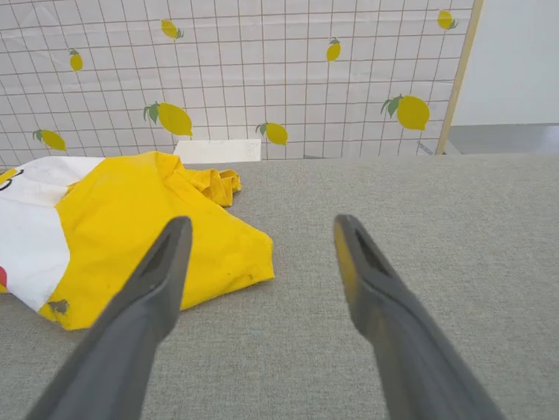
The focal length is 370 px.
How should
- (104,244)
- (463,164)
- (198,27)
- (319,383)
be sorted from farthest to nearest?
(198,27) > (463,164) > (104,244) > (319,383)

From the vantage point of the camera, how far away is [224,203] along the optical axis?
1.178 ft

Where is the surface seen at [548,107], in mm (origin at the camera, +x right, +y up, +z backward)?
(773, 294, -1094)

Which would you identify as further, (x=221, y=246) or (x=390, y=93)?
(x=390, y=93)

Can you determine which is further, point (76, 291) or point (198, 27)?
point (198, 27)

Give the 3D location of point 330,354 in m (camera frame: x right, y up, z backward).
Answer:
(0.032, -0.091, -0.236)

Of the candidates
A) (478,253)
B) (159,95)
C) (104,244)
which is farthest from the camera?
(159,95)

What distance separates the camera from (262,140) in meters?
0.945

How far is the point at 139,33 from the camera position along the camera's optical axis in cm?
76.9

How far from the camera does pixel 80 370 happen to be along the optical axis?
0.061m

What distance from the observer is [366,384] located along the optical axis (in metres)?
0.221

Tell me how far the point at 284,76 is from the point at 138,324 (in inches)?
32.97

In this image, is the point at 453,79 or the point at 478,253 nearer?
the point at 478,253

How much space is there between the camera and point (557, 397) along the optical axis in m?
0.216

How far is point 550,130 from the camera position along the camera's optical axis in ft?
3.741

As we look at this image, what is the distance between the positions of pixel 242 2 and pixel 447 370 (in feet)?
2.693

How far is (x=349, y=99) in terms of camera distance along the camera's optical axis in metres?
0.883

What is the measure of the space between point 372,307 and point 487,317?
0.201 metres

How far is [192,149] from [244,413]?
0.776 metres

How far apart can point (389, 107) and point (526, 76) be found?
0.450 m

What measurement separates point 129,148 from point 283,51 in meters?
0.462

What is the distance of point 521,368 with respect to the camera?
0.751 feet

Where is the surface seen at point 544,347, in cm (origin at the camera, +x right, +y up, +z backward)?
(16.5, -8.6, -23.9)
